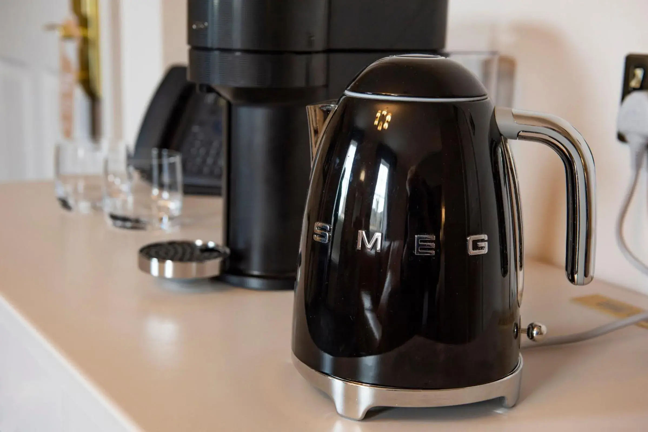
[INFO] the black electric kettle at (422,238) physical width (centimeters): 24
